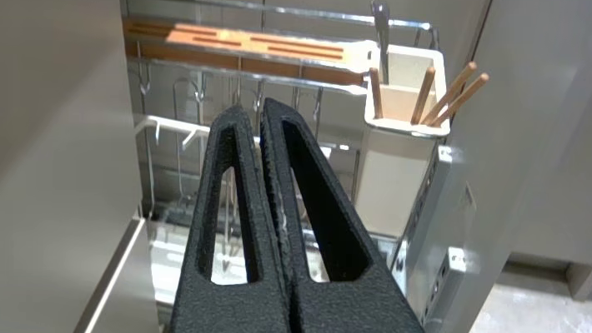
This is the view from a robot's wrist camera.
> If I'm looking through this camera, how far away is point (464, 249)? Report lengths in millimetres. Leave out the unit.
661
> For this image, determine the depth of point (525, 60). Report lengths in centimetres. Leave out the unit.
56.7
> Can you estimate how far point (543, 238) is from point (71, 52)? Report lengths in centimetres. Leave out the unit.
92.9
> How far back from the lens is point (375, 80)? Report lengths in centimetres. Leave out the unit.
57.5
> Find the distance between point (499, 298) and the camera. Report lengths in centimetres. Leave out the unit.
109.8
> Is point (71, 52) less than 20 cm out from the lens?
no
